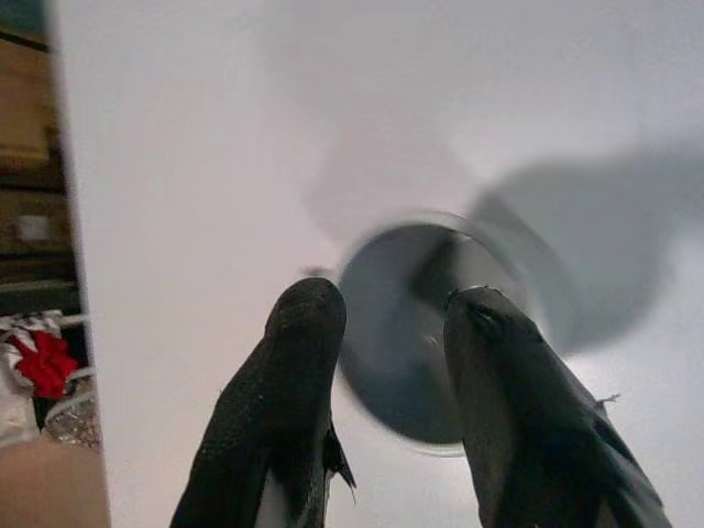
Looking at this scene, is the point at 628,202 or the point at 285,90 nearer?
the point at 628,202

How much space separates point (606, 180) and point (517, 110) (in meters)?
0.05

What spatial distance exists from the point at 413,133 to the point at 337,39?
3.09 inches

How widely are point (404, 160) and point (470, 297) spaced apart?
0.518 feet

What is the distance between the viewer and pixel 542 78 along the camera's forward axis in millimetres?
199

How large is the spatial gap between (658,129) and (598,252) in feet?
0.17

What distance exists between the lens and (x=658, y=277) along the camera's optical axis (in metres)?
0.18

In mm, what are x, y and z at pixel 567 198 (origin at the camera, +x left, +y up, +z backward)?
(-94, 29, -199)

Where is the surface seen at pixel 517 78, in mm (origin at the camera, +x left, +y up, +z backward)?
(-75, 85, -206)

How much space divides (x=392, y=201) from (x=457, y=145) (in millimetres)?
47

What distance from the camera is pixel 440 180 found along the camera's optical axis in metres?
0.23

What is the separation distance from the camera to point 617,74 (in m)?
0.18

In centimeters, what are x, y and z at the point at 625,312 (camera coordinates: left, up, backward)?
(-11.5, -2.1, -19.1)

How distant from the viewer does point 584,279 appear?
0.653 ft

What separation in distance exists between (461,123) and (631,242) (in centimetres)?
9.5

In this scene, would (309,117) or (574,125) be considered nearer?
(574,125)

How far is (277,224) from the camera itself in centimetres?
30.7

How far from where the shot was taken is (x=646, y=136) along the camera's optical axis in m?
0.18

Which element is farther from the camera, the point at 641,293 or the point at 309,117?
the point at 309,117

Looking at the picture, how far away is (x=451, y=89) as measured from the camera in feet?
0.74

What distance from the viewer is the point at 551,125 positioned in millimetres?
199
